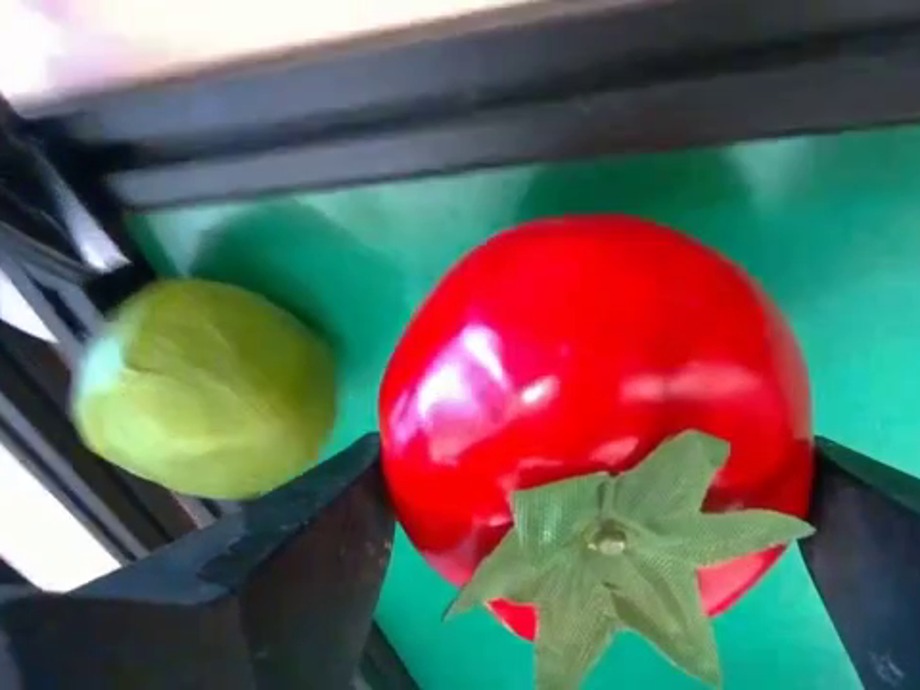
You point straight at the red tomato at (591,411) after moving 0.3 cm to the left and 2.1 cm up.
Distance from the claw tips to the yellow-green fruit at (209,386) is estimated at 7.5 cm.
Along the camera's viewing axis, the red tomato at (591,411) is 7.9 cm out.
